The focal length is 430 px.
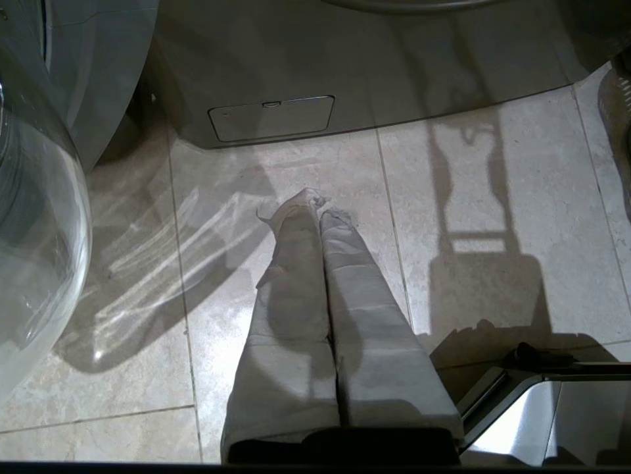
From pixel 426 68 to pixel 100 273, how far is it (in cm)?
54.3

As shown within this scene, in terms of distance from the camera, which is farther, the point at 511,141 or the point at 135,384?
the point at 511,141

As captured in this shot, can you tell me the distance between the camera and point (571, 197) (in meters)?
0.71

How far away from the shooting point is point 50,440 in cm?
57.6

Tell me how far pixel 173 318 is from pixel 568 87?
0.75 m

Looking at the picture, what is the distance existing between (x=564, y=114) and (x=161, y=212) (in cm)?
67.7

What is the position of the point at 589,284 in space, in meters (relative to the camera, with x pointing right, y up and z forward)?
(0.419, -0.074, 0.686)

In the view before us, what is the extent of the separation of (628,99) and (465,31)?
46.1cm

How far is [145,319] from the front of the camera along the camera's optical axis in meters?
0.62

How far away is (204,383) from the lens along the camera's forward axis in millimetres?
615

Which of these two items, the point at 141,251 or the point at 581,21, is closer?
the point at 581,21

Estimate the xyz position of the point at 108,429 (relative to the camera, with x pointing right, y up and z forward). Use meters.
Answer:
(-0.300, -0.279, 0.587)

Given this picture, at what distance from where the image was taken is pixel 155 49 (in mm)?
393

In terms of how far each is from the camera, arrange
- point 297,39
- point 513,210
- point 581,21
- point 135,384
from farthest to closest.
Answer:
1. point 513,210
2. point 135,384
3. point 581,21
4. point 297,39

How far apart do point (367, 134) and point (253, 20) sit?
0.36m

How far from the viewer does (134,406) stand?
597 millimetres

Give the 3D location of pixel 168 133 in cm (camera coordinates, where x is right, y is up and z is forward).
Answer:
(-23.9, 16.8, 67.4)

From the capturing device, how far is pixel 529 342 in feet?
2.18

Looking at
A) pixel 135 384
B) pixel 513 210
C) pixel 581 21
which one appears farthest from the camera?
pixel 513 210

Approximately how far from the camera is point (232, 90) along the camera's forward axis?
494 millimetres

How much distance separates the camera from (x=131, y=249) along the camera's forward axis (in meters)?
0.64

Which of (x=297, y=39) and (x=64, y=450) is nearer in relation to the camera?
(x=297, y=39)

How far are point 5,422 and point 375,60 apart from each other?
0.70 meters
